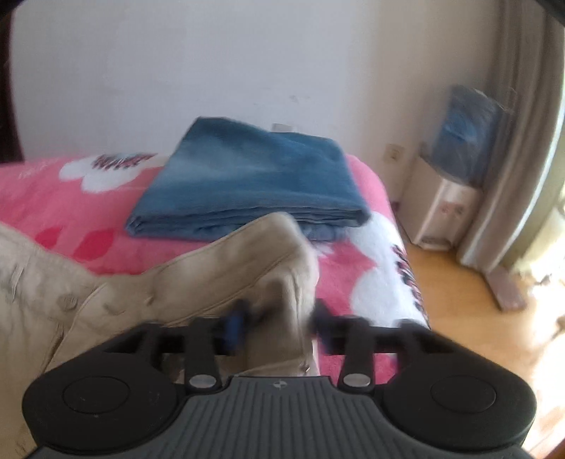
checking depth order, the spot at [372, 100] or the spot at [387, 297] nearer the camera?
The spot at [387, 297].
checking depth order, the spot at [291, 246] or the spot at [427, 211] nearer the camera?
The spot at [291, 246].
checking depth order, the spot at [343, 135] or the spot at [290, 148] nearer the camera?
The spot at [290, 148].
